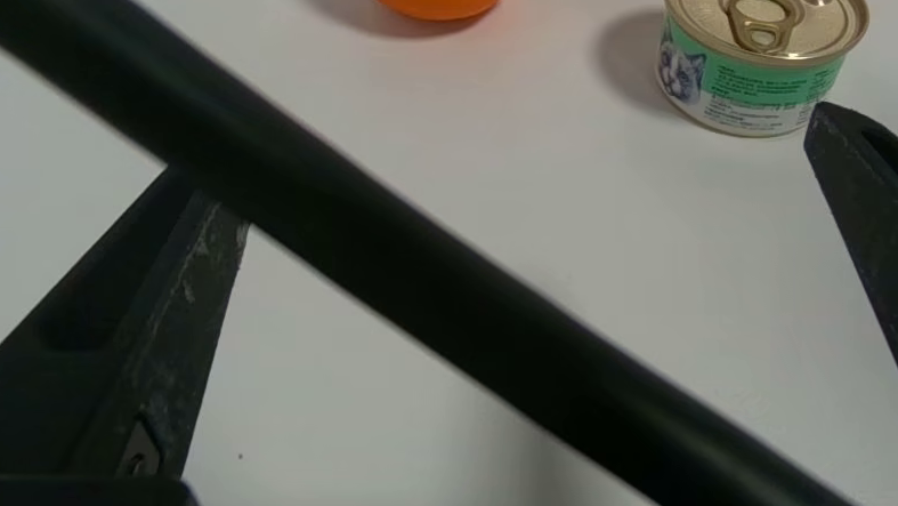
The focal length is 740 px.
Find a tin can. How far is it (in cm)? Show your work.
Location: (765, 8)
Opposite edges: (664, 33), (850, 48)
Size in pixels = sqrt((850 - 664)**2 + (48 - 33)**2) = 187 px
Physical size ~ 5.6 cm
Depth = focal length * physical size / size in pixels = 740 * 5.6 / 187 = 22.2 cm
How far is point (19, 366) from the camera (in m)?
0.070
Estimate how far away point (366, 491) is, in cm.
16.7
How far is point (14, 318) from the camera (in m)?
0.200
